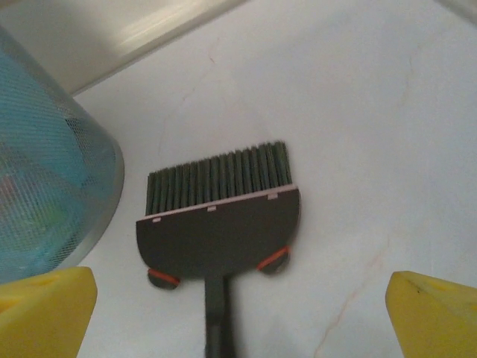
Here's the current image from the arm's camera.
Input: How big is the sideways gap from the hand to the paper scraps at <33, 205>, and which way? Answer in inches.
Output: 6.4 inches to the left
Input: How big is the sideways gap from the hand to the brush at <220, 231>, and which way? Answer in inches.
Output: 0.7 inches to the left
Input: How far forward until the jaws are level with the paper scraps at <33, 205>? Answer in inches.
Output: 4.9 inches
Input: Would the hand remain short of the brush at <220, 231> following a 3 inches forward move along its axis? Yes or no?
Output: yes
